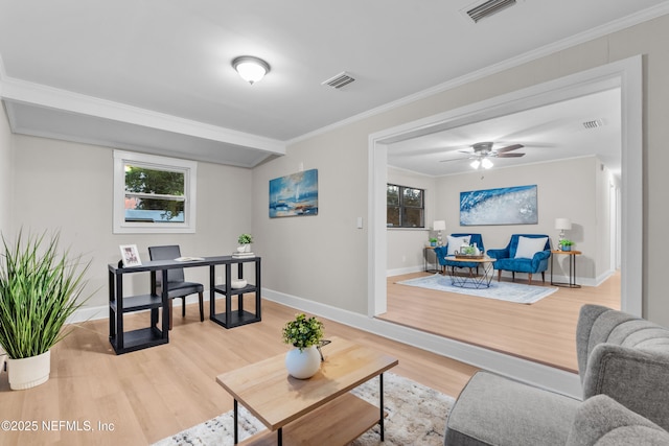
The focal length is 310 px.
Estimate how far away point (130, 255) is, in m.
3.217
